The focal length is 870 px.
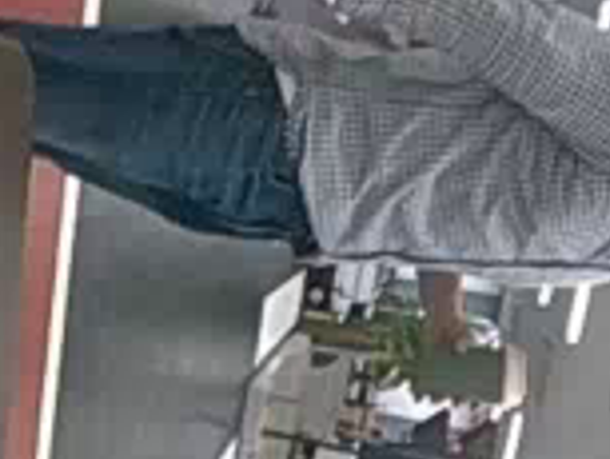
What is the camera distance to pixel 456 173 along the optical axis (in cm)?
108.7

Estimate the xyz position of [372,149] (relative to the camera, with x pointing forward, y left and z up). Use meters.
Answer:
(1.087, -0.084, 0.097)

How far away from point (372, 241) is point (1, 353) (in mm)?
516

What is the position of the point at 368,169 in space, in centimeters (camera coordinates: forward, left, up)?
(109.0, -8.0, 7.2)

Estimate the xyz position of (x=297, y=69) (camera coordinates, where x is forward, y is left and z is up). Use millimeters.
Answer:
(1099, 9, 195)

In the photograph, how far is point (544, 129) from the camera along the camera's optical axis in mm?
1083

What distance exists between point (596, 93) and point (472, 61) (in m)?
0.146

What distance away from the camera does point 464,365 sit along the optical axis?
1169 mm

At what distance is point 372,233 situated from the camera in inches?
44.17

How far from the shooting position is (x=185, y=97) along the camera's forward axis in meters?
1.088

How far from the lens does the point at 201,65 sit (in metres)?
1.100

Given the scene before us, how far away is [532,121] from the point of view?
1090 millimetres

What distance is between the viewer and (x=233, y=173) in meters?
1.096

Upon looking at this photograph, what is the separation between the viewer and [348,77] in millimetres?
1103
